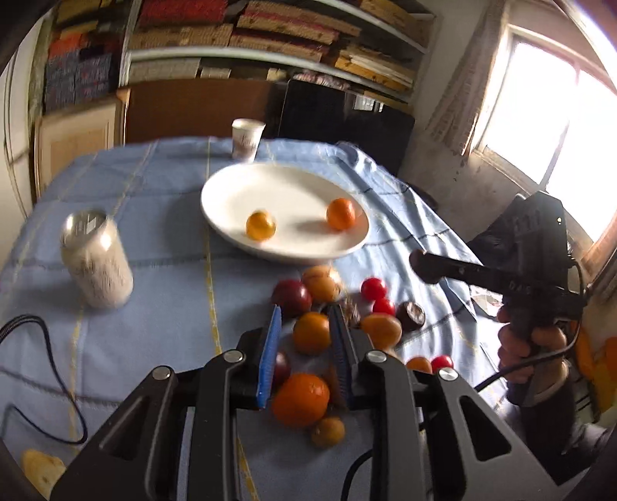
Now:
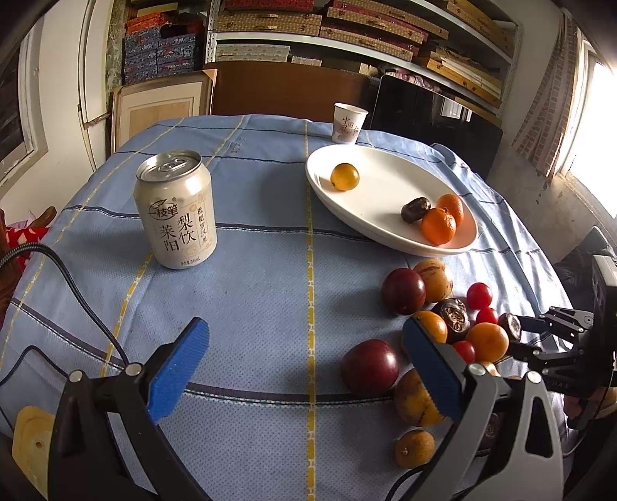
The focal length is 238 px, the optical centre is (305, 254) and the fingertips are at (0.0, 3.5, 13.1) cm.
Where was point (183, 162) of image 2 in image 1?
[93, 222]
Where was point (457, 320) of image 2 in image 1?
[346, 316]
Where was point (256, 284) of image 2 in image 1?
[168, 313]
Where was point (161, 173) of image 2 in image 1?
[78, 238]
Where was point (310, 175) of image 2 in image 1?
[203, 206]
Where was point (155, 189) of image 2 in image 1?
[76, 253]
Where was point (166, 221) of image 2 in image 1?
[90, 277]
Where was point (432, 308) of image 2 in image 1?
[321, 309]
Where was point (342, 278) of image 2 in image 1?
[238, 296]
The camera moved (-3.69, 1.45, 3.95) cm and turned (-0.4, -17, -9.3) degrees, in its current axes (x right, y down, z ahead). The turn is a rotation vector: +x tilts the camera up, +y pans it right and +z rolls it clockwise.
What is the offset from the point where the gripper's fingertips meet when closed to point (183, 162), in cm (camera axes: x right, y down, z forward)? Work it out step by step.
Same point in image 1: (93, 222)
Lens distortion: too large to triangulate
Estimated depth ≈ 15.4 cm
Right of the camera ≈ -9.3 cm
Down from the camera ≈ -7.0 cm
Offset = (right, down, depth) - fingertips = (-9.3, -7.0, 15.4) - (0.0, 3.5, 13.1) = (-9.3, -10.5, 2.3) cm
Between the fingers? no
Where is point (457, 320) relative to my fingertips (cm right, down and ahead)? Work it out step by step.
Same point in image 1: (346, 316)
Lens distortion: too large to triangulate
Estimated depth ≈ 17.3 cm
Right of the camera ≈ 13.4 cm
Down from the camera ≈ 5.9 cm
Offset = (right, down, depth) - fingertips = (13.4, 5.9, 17.3) - (0.0, 3.5, 13.1) = (13.4, 2.4, 4.2) cm
Between the fingers? no
